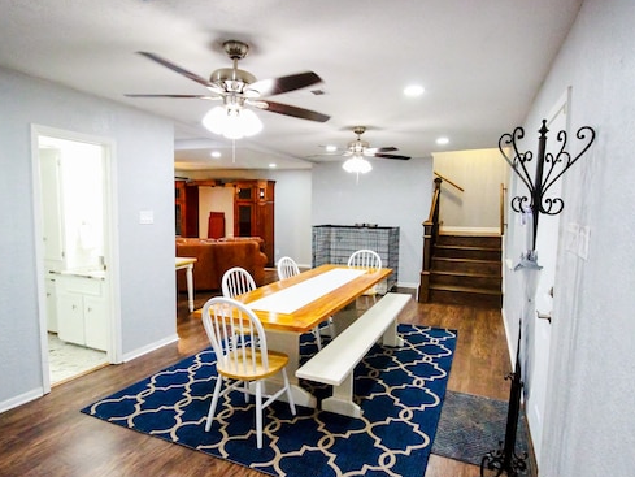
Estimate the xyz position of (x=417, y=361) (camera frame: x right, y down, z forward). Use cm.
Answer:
(93, 115, 376)

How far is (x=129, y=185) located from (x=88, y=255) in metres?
1.14

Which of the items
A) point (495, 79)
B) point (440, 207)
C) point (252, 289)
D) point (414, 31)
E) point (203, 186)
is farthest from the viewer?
point (203, 186)

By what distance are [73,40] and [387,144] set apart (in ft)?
14.1

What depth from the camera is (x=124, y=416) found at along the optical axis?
2.64 m

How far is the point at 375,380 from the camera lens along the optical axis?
334cm

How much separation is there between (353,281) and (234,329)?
168cm

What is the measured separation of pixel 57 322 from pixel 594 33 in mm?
4866

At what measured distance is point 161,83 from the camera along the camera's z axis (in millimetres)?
2955

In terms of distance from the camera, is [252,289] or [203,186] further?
[203,186]

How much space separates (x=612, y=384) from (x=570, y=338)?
21.8 inches

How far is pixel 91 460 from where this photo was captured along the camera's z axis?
2176 mm

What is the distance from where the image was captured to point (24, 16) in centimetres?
192

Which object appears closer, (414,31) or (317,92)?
(414,31)

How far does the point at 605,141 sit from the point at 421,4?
0.97 meters

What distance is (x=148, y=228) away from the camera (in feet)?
12.7

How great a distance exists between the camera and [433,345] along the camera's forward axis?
425cm

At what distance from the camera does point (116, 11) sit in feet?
6.13

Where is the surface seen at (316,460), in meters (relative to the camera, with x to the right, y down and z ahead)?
(-0.01, 1.26, 2.23)

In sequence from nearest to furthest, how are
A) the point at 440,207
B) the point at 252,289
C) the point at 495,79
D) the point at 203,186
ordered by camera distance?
the point at 495,79 < the point at 252,289 < the point at 440,207 < the point at 203,186

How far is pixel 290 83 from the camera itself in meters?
2.11

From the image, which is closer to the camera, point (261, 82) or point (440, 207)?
point (261, 82)

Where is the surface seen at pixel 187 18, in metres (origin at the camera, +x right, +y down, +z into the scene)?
(-0.63, -1.05, 1.95)
